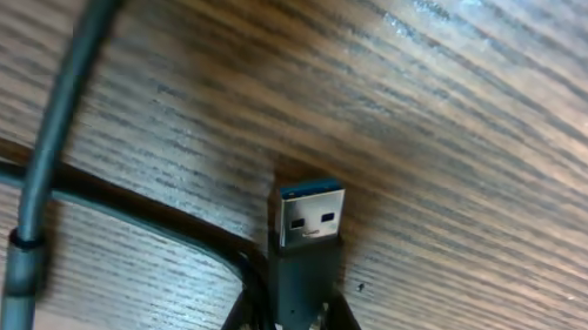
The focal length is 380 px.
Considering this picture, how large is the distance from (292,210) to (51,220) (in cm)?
5.3

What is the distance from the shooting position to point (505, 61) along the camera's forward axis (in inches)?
2.40

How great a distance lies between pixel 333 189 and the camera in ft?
0.238

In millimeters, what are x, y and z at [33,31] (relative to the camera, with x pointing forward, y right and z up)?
(61, -41, 21)

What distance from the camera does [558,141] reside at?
0.068 m

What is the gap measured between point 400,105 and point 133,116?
1.85 inches

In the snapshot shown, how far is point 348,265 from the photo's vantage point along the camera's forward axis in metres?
0.087

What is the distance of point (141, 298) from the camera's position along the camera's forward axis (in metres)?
0.096

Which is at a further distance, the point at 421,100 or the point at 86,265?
the point at 86,265

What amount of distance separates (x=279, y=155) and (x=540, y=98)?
0.046 metres

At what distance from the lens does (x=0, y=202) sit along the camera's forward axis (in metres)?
0.081

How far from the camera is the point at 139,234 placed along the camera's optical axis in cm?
8.4

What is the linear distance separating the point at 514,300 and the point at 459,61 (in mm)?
65

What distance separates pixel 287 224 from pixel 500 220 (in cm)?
4.4

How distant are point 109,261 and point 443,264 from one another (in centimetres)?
7.7

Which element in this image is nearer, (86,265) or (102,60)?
(102,60)

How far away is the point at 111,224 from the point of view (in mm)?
83

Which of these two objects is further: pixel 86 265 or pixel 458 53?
pixel 86 265

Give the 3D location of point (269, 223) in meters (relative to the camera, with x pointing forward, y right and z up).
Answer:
(0.080, -0.005, -0.012)

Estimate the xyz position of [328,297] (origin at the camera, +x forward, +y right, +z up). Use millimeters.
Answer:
(84, 8, -30)

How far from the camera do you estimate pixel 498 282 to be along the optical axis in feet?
0.290
